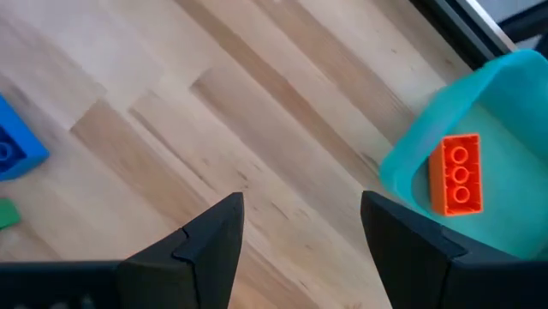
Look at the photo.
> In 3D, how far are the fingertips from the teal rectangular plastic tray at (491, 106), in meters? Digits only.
0.226
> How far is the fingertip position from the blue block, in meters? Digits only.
0.217
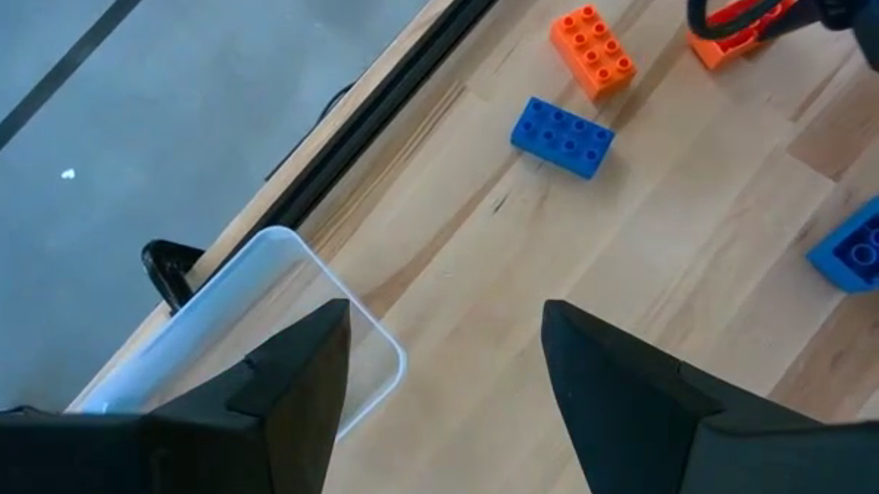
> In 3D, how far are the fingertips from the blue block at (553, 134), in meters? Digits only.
0.257
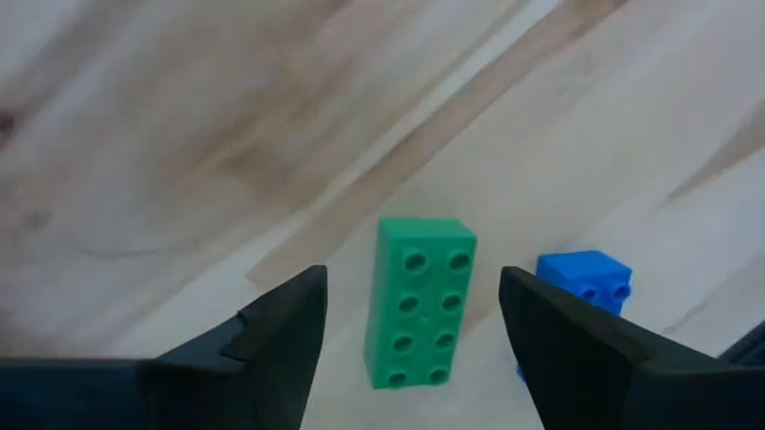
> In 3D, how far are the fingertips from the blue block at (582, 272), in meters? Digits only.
0.082
